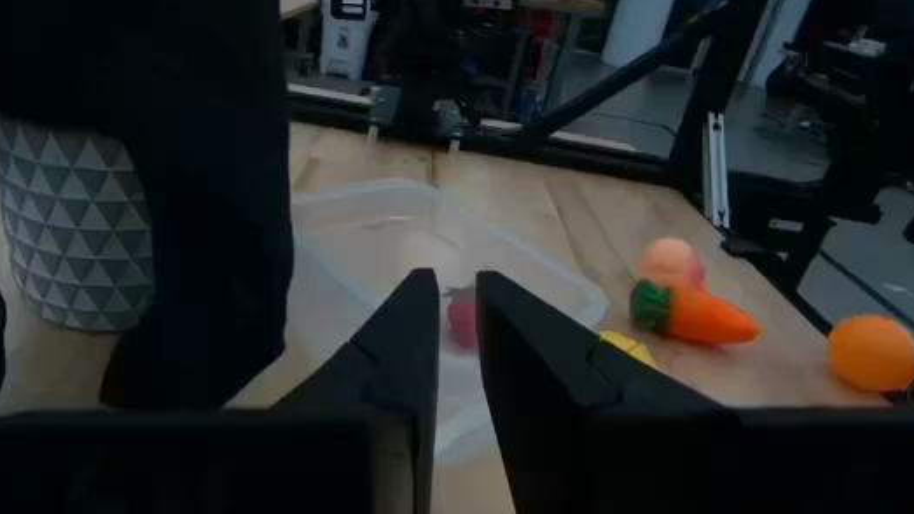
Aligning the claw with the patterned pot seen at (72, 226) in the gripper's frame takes 19 centimetres to the left and 6 centimetres down.
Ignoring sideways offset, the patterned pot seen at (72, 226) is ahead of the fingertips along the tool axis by 18 centimetres.
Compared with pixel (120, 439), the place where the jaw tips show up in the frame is higher.
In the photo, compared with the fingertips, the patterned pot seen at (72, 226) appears higher.
